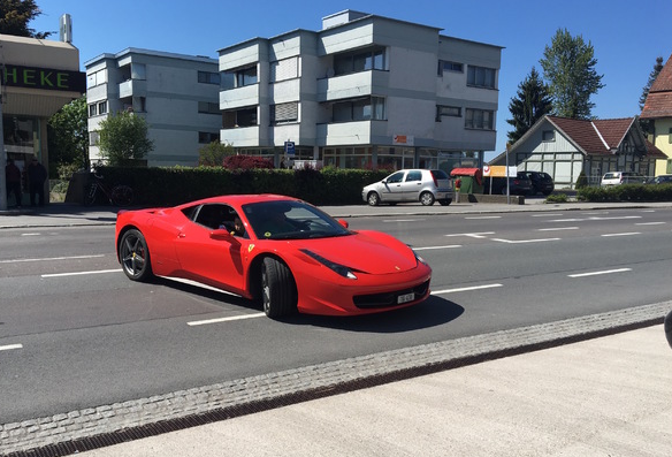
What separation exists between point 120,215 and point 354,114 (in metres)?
33.7

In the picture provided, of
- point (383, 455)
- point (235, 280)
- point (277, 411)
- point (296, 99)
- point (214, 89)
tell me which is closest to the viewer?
point (383, 455)

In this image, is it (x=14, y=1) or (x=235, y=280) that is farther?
(x=14, y=1)

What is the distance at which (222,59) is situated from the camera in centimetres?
4909

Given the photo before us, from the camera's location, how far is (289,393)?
161 inches

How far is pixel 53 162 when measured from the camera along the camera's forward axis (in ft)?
131

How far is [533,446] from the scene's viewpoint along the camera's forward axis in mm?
3343

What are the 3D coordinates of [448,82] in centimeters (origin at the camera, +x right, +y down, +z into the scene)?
(832, -1085, 4267)

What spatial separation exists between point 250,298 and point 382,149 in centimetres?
3418

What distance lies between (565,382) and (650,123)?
69498 mm

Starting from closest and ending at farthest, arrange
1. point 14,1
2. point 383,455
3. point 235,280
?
point 383,455
point 235,280
point 14,1

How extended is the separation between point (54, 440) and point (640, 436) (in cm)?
345

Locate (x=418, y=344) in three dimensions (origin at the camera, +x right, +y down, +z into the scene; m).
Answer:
(0.76, 1.07, 5.32)

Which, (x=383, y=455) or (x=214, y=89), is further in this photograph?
(x=214, y=89)

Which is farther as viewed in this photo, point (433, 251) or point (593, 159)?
point (593, 159)

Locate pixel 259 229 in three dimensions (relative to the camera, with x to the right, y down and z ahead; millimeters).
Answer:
(-859, 12, 6445)

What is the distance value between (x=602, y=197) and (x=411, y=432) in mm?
32149

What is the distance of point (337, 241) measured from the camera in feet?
21.2

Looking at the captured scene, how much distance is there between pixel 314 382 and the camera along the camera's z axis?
4276 mm

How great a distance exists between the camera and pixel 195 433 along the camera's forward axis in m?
3.45

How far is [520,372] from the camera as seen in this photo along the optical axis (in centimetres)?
456

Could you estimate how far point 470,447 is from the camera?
10.9ft

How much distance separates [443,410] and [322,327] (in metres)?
2.23
